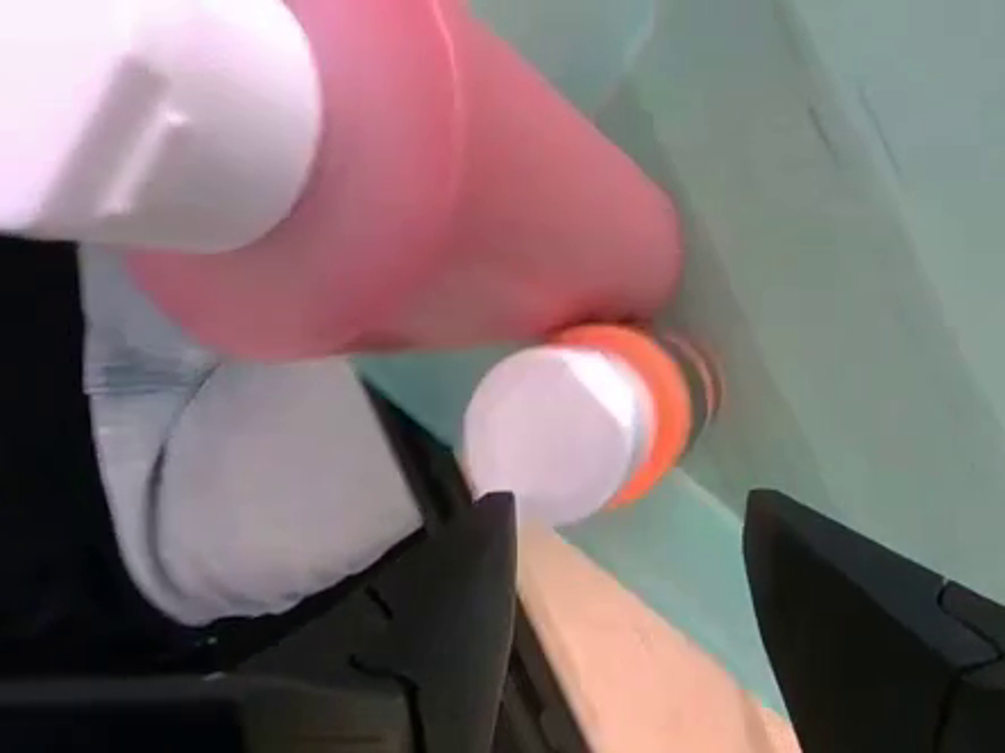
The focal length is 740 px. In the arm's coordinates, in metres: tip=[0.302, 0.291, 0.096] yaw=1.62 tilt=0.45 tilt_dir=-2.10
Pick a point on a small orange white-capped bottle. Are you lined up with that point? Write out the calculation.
Small orange white-capped bottle: pixel (604, 420)
Going straight down, the gripper lands at: (752, 433)
Offset right in the image ≈ -0.007 m
Offset up in the image ≈ 0.016 m
Image right, in the arm's axes = (cos(yaw), sin(yaw)) = (cos(1.62), sin(1.62)) = (-0.049, 0.999)
Image up, in the arm's axes = (-sin(yaw), cos(yaw)) = (-0.999, -0.049)
Move = offset right × image right + offset up × image up = -0.007 × (-0.049, 0.999) + 0.016 × (-0.999, -0.049) = (-0.016, -0.008) m
Goal = tip + move = (0.302, 0.291) + (-0.016, -0.008) = (0.286, 0.283) m
Distance to move = √((-0.016)² + (-0.008)²) = 0.018 m
Lined up (within 0.02 m)? 0.018 < 0.02, so yes
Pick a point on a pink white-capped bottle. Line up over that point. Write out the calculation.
Pink white-capped bottle: pixel (425, 207)
Going straight down, the gripper lands at: (752, 433)
Offset right in the image ≈ -0.014 m
Offset up in the image ≈ 0.043 m
Image right, in the arm's axes = (cos(yaw), sin(yaw)) = (cos(1.62), sin(1.62)) = (-0.049, 0.999)
Image up, in the arm's axes = (-sin(yaw), cos(yaw)) = (-0.999, -0.049)
Move = offset right × image right + offset up × image up = -0.014 × (-0.049, 0.999) + 0.043 × (-0.999, -0.049) = (-0.042, -0.016) m
Goal = tip + move = (0.302, 0.291) + (-0.042, -0.016) = (0.260, 0.275) m
Distance to move = √((-0.042)² + (-0.016)²) = 0.045 m
Already lined up (within 0.02 m)? 0.045 ≥ 0.02, so no
